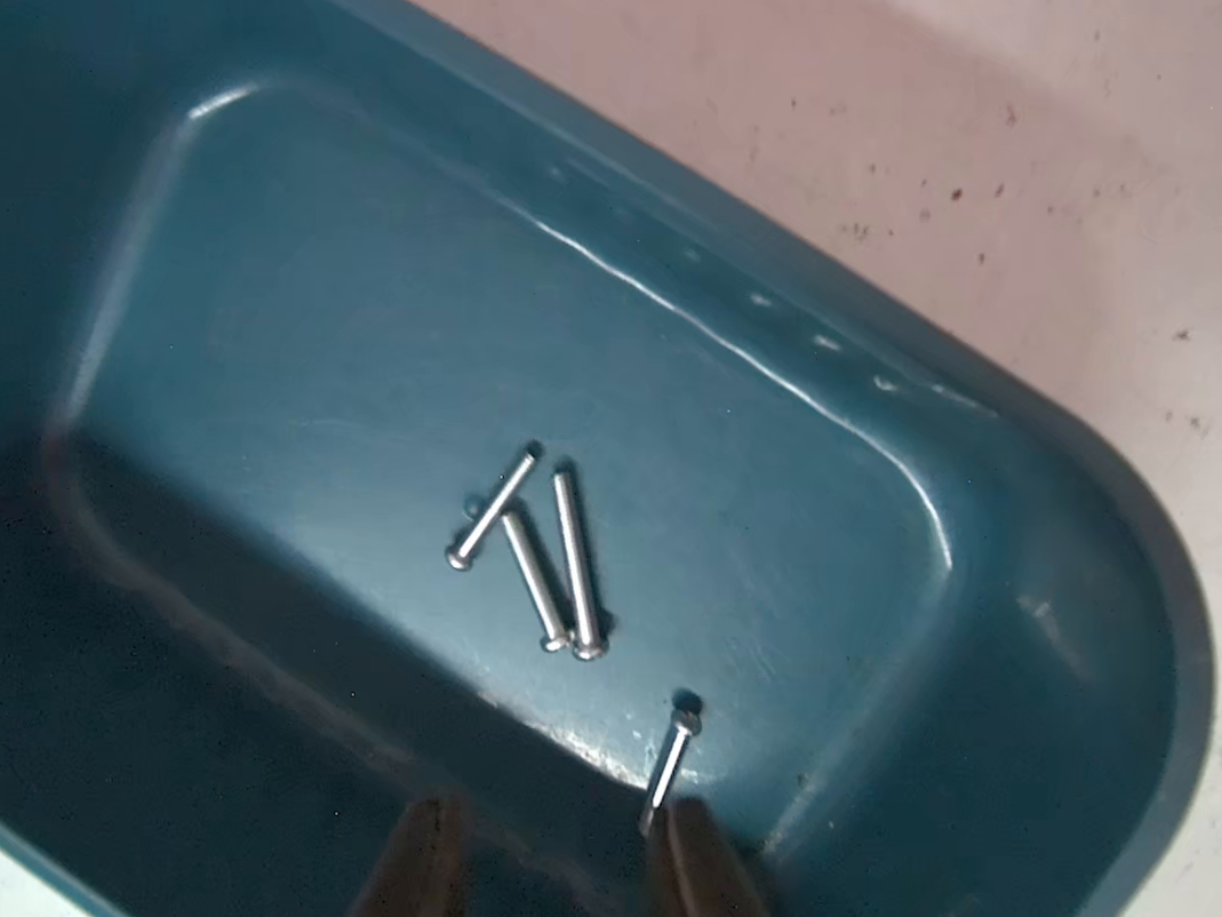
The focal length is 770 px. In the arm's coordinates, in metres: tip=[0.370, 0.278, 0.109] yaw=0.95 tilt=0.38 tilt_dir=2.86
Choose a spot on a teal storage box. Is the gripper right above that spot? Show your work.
Teal storage box: pixel (343, 280)
Where the gripper would land: (637, 582)
Offset right in the picture ≈ -0.072 m
Offset up in the picture ≈ 0.069 m
Picture right, in the arm's axes = (cos(yaw), sin(yaw)) = (cos(0.95), sin(0.95)) = (0.582, 0.813)
Picture up, in the arm's axes = (-sin(yaw), cos(yaw)) = (-0.813, 0.582)
Move = offset right × picture right + offset up × picture up = -0.072 × (0.582, 0.813) + 0.069 × (-0.813, 0.582) = (-0.098, -0.018) m
New position = tip + move = (0.370, 0.278) + (-0.098, -0.018) = (0.272, 0.260) m
Length of the move = √((-0.098)² + (-0.018)²) = 0.100 m
Lined up (within 0.02 m)? 0.100 ≥ 0.02, so no
